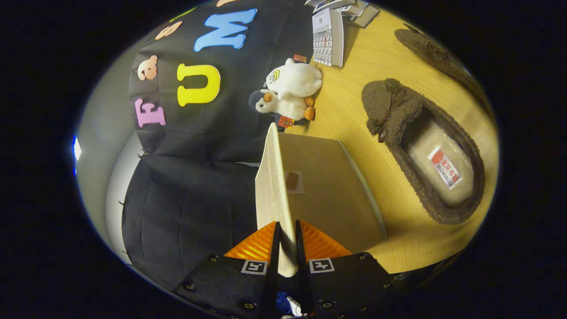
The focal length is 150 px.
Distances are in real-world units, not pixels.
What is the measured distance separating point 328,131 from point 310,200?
283 mm

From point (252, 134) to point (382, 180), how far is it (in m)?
0.892

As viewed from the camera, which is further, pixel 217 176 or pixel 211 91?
pixel 217 176

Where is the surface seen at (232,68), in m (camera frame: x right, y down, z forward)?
(-0.297, -0.600, 0.570)

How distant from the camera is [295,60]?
1.291ft

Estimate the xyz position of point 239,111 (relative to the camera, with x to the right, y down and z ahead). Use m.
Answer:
(-0.298, -0.379, 0.812)

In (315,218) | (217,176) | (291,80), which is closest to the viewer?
(315,218)

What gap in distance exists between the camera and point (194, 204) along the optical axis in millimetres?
825

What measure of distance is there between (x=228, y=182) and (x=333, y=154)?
0.943 meters

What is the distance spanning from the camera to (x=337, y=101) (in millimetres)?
336

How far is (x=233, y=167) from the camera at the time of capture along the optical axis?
1107 mm

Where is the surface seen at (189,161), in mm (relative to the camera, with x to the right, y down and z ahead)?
(-820, -39, 1017)

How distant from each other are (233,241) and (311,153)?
871 mm

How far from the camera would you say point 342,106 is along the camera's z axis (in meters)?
0.323

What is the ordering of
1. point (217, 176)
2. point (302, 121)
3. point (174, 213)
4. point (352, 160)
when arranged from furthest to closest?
point (217, 176) → point (174, 213) → point (302, 121) → point (352, 160)

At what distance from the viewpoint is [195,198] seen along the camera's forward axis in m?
0.856

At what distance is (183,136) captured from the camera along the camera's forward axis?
2.915 feet

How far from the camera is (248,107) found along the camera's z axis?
79.2cm

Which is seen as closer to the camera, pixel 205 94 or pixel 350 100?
pixel 350 100

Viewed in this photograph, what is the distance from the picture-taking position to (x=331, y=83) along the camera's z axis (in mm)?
348

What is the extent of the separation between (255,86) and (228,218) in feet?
3.130

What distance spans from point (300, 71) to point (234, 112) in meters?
0.584

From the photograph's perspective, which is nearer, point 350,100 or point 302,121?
point 350,100
